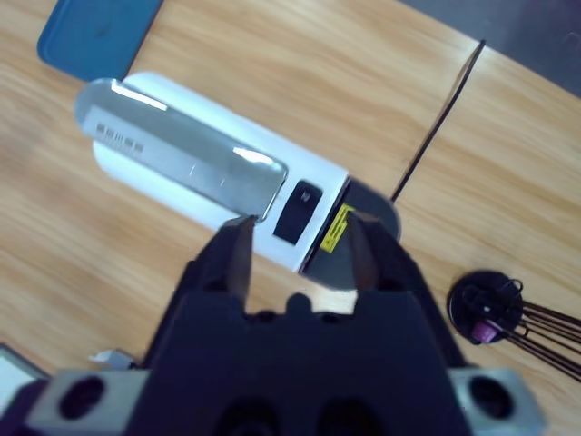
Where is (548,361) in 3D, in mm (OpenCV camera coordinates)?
(387, 201, 403)

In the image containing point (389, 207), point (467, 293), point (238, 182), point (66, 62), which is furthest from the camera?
point (66, 62)

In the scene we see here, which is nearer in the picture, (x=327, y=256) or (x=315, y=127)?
(x=327, y=256)

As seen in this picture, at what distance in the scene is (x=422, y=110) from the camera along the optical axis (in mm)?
409

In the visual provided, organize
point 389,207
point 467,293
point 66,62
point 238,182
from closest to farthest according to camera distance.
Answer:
1. point 238,182
2. point 389,207
3. point 467,293
4. point 66,62

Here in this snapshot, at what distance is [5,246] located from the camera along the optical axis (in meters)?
0.438

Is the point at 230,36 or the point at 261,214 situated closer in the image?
the point at 261,214

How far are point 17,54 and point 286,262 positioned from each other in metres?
0.618

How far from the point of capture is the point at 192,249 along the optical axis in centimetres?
42.5

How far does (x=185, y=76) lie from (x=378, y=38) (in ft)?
1.004

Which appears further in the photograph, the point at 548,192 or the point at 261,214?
the point at 548,192

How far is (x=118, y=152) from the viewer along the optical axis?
20.8 cm

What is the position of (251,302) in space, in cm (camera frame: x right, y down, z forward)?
(-7.4, 11.2, 42.3)

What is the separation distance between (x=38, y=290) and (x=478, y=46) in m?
0.801

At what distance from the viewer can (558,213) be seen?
40.1 centimetres

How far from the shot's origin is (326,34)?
41.7 centimetres

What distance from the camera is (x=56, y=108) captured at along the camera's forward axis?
0.432 meters

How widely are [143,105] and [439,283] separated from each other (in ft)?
1.409

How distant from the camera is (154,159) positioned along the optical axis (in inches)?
7.94

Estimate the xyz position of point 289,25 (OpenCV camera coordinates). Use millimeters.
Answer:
(-14, -320, 419)

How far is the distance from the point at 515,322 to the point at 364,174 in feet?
1.038

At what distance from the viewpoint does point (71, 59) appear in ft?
1.406

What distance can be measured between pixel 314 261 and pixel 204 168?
12.3 cm
